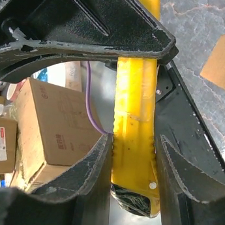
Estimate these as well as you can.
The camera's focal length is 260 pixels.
how long is the thing, the knife @ column 137, row 122
Report lengths in centimeters. Roughly is fine.
Best guess, 8 cm.
depth from camera for the knife @ column 137, row 122
Report lengths in centimeters. Roughly is fine.
The knife @ column 137, row 122 sits about 14 cm away.
1.2 cm of clearance, enough for the knife @ column 137, row 122? (Y/N)
N
